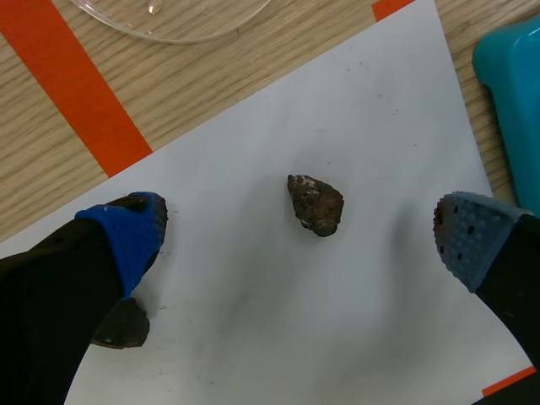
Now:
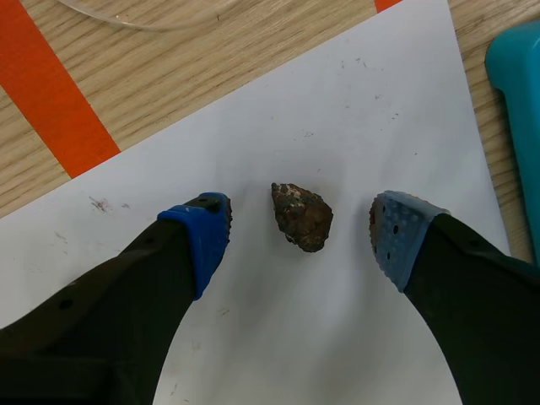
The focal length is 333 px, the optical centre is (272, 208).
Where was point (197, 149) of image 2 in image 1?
[221, 147]
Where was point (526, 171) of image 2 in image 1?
[514, 157]
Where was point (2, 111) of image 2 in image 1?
[50, 119]
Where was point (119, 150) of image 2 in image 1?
[151, 151]
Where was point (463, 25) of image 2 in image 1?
[452, 30]
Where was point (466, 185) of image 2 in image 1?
[461, 172]
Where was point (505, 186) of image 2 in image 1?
[496, 172]
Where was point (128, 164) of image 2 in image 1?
[160, 162]
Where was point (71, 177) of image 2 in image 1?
[108, 176]
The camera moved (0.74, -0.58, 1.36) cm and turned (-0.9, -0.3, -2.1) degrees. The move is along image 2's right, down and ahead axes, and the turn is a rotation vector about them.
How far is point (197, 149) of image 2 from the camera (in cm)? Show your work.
In image 1: (221, 147)
Lens distortion: small
With the camera's turn undone = (221, 147) rotated by (0.9, 0.3, 2.1) degrees = (225, 140)
Disparity in x = 225 − 197 = 28 px
Pixels from centre = 225 − 272 = -47 px
Depth = (focal length × move right − pixels from centre × move ahead) / disparity = (333 × 0.74 − (-47) × 1.36) / 28 = (246.42 − (-63.92)) / 28 = 310.34 / 28 = 11.1 cm
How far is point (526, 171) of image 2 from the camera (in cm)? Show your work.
In image 1: (514, 157)
Lens distortion: small
With the camera's turn undone = (514, 157) rotated by (0.9, 0.3, 2.1) degrees = (519, 160)
Disparity in y = 160 − 171 = -11 px
Pixels from centre = 160 − 208 = -48 px
Depth = (focal length × move down − pixels from centre × move ahead) / disparity = (333 × (-0.58) − (-48) × 1.36) / (-11) = (-193.14 − (-65.28)) / (-11) = -127.86 / (-11) = 11.6 cm
